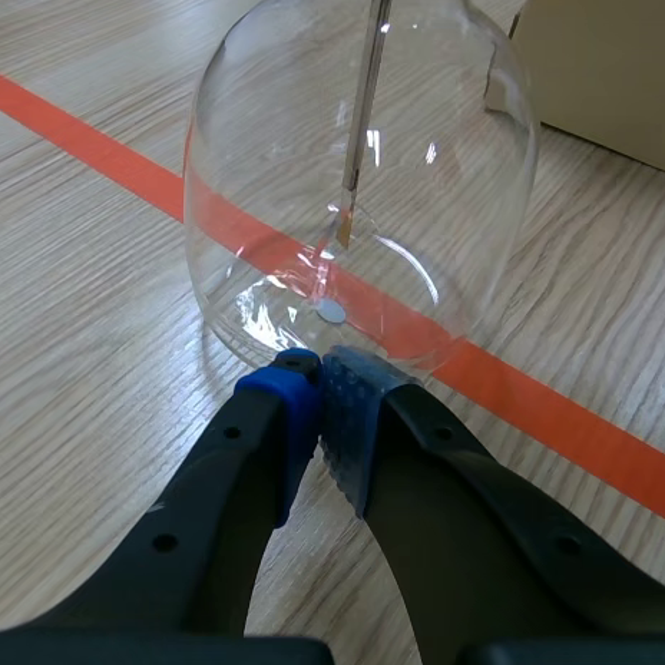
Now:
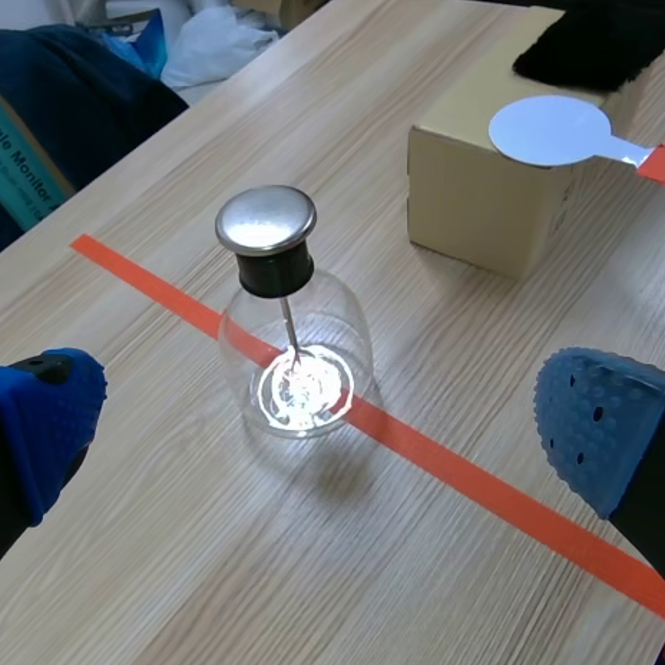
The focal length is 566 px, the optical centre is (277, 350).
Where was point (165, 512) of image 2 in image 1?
[0, 538]
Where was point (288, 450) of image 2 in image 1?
hidden
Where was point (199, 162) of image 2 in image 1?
out of view
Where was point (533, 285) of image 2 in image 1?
out of view
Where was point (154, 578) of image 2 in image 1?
out of view
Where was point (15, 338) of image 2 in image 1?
out of view
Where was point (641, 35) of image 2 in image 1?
out of view
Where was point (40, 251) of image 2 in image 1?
out of view
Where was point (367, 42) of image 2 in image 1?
out of view
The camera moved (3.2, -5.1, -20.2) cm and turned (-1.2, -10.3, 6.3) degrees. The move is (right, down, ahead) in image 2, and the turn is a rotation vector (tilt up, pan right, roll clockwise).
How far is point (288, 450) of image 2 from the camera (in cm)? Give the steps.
In image 1: hidden, so can't triangulate
Estimated depth ~ 36.6 cm
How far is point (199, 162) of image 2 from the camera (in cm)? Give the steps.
In image 1: out of view, so can't triangulate
Estimated depth ~ 57.7 cm
